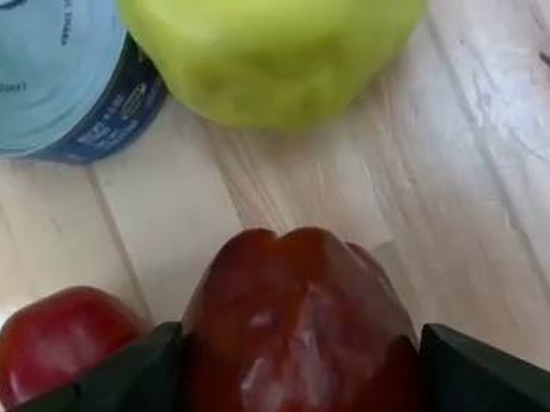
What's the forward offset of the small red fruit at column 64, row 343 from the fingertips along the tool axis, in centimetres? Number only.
2.3
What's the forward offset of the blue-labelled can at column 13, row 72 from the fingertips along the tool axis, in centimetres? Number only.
5.7
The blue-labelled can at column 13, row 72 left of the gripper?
Yes
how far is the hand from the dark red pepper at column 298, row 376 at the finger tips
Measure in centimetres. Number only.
2.3
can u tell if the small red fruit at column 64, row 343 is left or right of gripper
left
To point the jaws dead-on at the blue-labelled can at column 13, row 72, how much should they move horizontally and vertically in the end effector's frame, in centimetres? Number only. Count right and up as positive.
[-8.5, 6.0]
